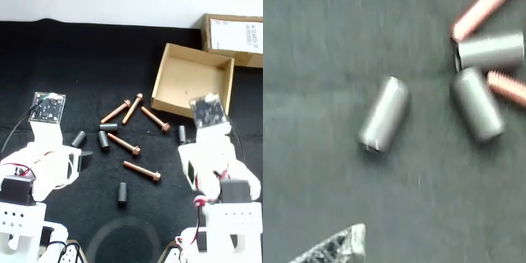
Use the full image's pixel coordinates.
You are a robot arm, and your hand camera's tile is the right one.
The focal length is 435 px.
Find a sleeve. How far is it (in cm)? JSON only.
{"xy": [384, 112], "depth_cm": 20.8}
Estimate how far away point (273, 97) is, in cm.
22.6
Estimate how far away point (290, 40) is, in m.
0.23
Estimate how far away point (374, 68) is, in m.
0.23
